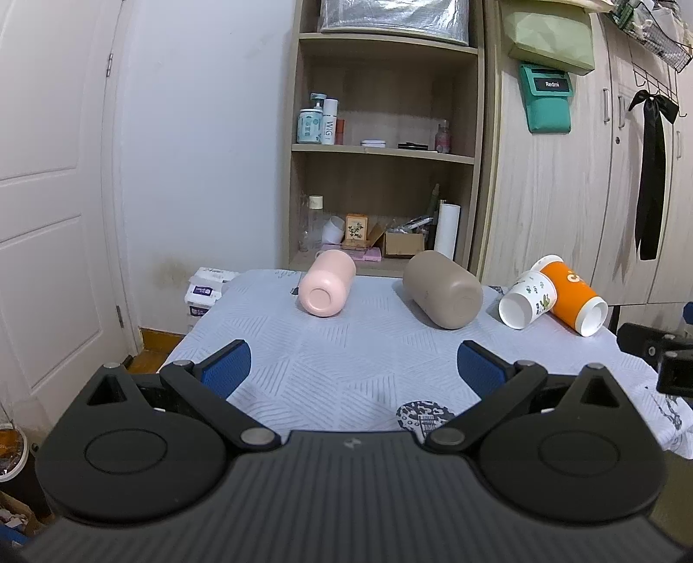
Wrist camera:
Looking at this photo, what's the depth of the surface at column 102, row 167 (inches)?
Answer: The depth is 38.7 in.
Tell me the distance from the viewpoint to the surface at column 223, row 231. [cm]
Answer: Maybe 117.2 cm.
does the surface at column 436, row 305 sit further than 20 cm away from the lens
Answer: Yes
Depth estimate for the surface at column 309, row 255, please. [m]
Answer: The surface at column 309, row 255 sits about 0.911 m away.
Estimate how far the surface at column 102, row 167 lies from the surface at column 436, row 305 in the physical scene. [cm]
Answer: Just about 134.7 cm.
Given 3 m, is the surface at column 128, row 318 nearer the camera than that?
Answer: Yes
